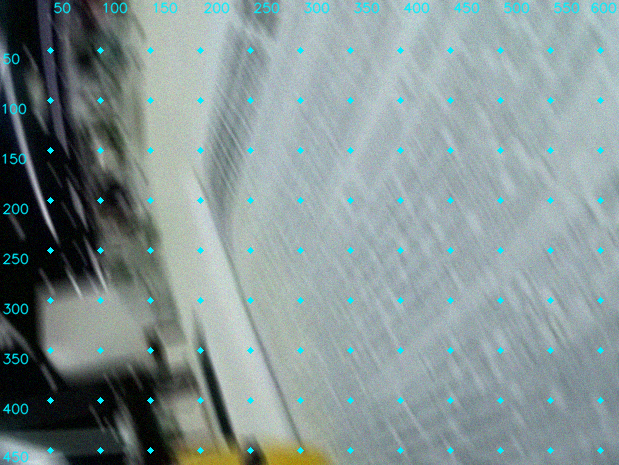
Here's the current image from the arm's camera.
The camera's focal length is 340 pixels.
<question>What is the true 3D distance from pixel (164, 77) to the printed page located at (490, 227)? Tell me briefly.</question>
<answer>About 39.5 cm.</answer>
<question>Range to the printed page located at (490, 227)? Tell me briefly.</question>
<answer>3.9 cm or so.</answer>
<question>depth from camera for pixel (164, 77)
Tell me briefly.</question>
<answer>Looks like 34.0 cm.</answer>
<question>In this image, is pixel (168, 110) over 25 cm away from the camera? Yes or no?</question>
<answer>yes</answer>
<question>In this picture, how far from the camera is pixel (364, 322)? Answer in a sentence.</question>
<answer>I'd estimate 6.6 cm.</answer>
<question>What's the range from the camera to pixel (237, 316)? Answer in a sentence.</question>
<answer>The depth is 14.0 cm.</answer>
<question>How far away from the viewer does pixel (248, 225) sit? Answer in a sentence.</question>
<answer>It's roughly 12.0 cm from the lens.</answer>
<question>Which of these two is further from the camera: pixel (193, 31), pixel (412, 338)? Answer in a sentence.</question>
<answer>Pixel (193, 31) is farther.</answer>
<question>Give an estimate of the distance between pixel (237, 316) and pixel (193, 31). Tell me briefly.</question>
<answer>Just about 18.7 cm.</answer>
